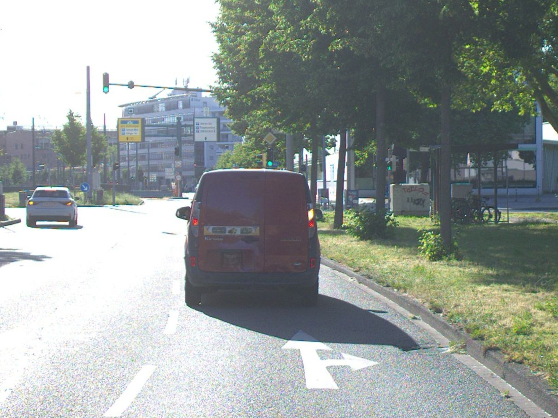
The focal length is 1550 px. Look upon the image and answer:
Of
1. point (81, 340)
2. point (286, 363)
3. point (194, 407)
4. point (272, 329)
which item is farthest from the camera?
point (272, 329)

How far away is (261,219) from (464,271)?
7.51 metres

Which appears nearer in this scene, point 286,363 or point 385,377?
point 385,377

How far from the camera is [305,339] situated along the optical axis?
16684 mm

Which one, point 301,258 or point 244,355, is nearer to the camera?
point 244,355

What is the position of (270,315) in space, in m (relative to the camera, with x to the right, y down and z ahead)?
(-0.11, 1.34, 19.71)

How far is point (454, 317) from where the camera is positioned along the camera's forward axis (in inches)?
704

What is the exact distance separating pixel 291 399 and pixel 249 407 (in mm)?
550

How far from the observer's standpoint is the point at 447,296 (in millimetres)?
20269

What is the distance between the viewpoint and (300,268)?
19.3 meters

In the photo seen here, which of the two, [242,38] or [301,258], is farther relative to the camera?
[242,38]

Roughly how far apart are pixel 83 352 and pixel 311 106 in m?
36.5

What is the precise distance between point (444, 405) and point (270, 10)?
36876 mm

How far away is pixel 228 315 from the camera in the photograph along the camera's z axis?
64.6 feet

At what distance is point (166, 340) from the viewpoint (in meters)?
16.3

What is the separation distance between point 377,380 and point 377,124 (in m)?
33.6

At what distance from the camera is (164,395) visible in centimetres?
1196

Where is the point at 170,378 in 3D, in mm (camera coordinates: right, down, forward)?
(-912, 1423, 13114)

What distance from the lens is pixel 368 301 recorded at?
22.5 meters

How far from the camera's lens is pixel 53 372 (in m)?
13.3

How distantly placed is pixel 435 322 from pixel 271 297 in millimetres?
2359

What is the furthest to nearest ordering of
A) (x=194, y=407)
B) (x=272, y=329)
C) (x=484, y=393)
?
(x=272, y=329)
(x=484, y=393)
(x=194, y=407)

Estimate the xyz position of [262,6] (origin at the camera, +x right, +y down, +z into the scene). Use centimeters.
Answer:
(-50, -621, 4788)
